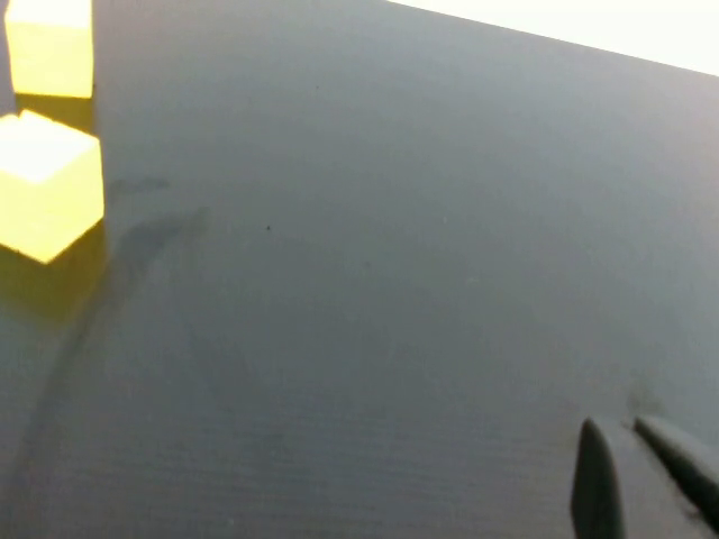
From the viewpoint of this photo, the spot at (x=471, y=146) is 393 mm away.
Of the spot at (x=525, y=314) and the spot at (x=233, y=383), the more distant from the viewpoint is the spot at (x=525, y=314).
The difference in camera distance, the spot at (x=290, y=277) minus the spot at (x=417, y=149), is -107 mm.
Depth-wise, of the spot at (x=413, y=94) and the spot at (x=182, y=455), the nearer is the spot at (x=182, y=455).
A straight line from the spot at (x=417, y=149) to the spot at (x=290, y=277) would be 142 mm long.
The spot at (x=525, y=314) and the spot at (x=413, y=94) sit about 201 mm from each other.
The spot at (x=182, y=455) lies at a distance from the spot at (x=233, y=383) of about 32 mm.
